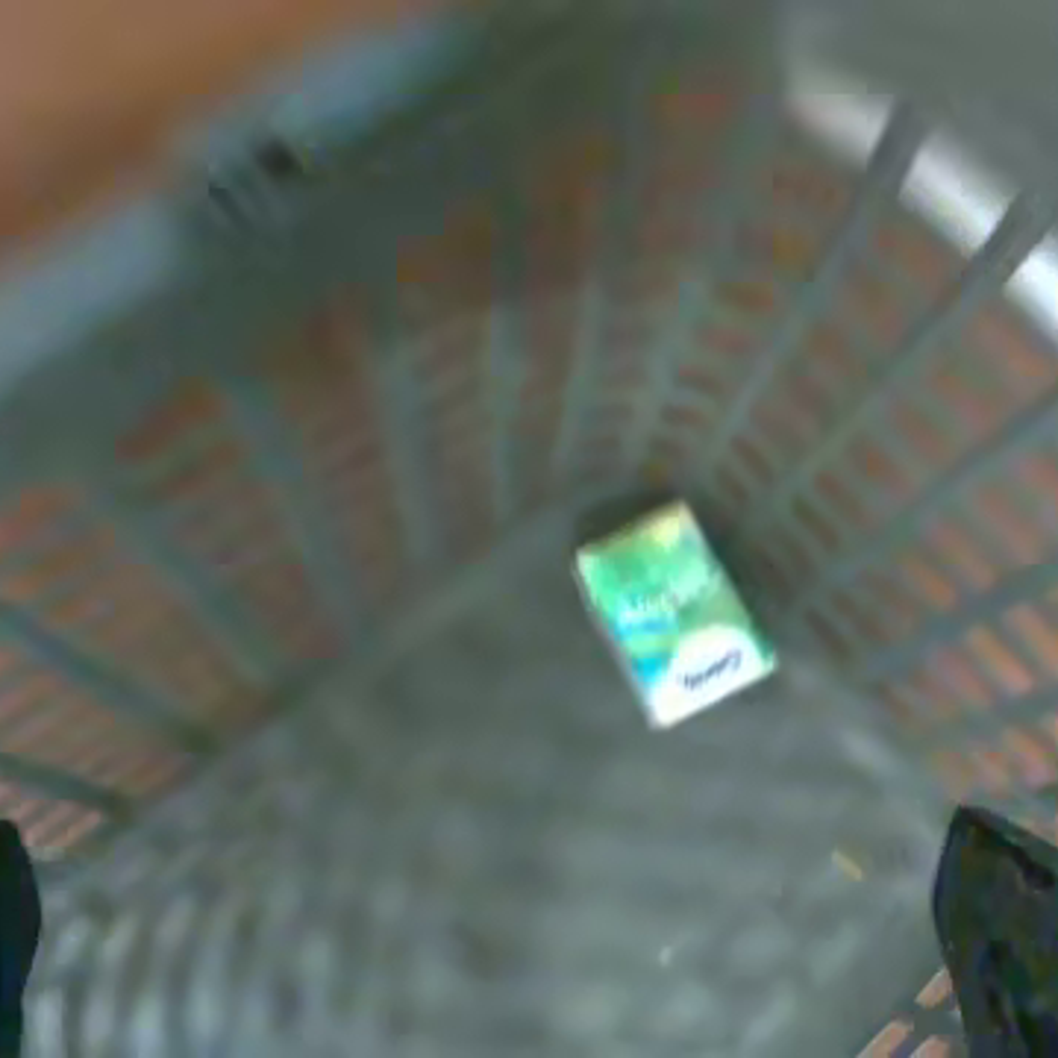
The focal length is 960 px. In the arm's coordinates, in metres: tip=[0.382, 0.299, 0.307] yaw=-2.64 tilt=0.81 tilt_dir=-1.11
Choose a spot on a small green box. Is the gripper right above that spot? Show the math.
Small green box: pixel (671, 612)
Spot straight below the gripper: (459, 879)
Gap right in the image ≈ 0.079 m
Gap up in the image ≈ 0.097 m
Image right, in the arm's axes = (cos(yaw), sin(yaw)) = (cos(-2.64), sin(-2.64)) = (-0.877, -0.481)
Image up, in the arm's axes = (-sin(yaw), cos(yaw)) = (0.481, -0.877)
Move = gap right · image right + gap up · image up = 0.079 · (-0.877, -0.481) + 0.097 · (0.481, -0.877) = (-0.023, -0.123) m
Target = tip + move = (0.382, 0.299) + (-0.023, -0.123) = (0.359, 0.176) m
Length of the move = √((-0.023)² + (-0.123)²) = 0.125 m
Lined up (within 0.02 m)? 0.125 ≥ 0.02, so no
